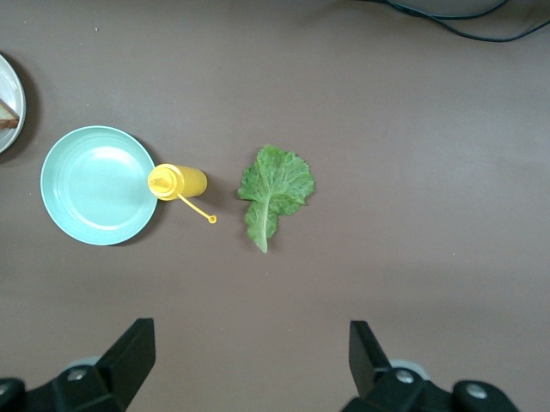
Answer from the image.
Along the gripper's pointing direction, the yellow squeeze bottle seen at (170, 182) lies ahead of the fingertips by ten inches.
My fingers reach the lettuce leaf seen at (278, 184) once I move one inch right, two inches up and sixteen inches forward.
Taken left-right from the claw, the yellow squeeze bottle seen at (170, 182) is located five inches left.
